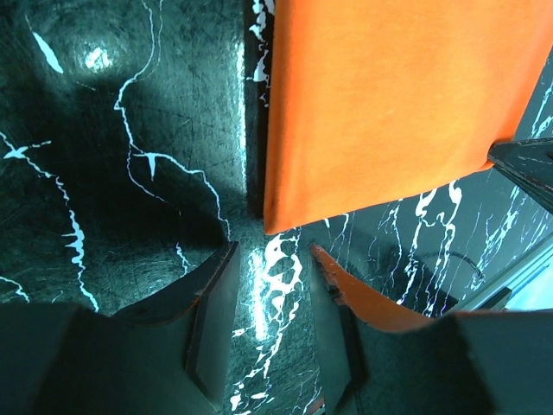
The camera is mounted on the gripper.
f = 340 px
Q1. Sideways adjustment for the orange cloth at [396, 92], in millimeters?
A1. About 58mm to the right.

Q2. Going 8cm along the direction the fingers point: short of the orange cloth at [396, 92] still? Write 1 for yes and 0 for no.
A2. 0

